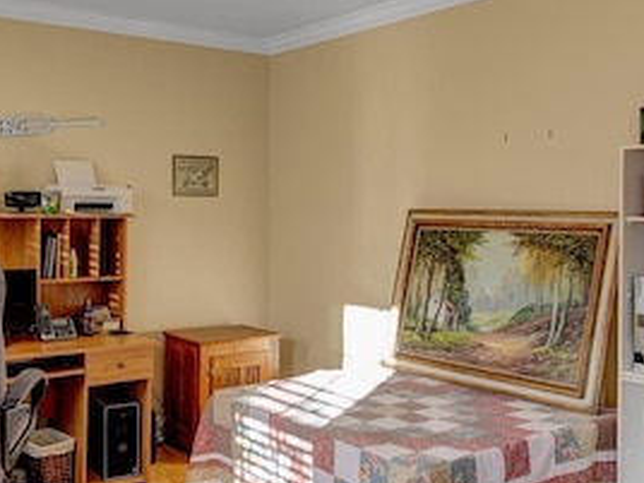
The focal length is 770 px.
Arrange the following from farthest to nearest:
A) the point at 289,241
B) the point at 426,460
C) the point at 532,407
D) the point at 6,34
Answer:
the point at 289,241, the point at 6,34, the point at 532,407, the point at 426,460

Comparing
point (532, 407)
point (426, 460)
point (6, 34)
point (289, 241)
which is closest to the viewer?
point (426, 460)

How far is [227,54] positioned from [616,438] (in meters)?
3.18

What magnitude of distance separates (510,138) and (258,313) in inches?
84.8

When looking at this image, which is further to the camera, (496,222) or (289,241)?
(289,241)

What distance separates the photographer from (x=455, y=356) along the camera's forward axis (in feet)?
12.6

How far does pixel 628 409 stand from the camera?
3.06 metres

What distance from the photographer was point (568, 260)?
11.6ft

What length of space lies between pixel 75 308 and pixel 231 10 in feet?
6.30

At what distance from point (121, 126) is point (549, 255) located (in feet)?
8.15

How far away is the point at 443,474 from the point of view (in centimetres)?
257

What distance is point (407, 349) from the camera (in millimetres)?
4064

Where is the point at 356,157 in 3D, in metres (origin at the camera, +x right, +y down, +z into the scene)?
(0.19, -0.50, 4.57)

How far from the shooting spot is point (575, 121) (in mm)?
3556

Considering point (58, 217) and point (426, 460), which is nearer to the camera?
point (426, 460)

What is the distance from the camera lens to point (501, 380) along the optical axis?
3628 mm

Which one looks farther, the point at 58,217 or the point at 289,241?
the point at 289,241

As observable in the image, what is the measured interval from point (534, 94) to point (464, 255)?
835mm

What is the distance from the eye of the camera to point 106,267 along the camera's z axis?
423cm

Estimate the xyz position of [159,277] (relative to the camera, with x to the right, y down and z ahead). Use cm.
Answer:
(-101, 22, 467)

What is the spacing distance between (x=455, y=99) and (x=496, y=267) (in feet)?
2.93

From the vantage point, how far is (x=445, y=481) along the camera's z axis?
2.57 m

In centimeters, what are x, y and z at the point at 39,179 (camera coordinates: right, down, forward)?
(-158, -35, 413)
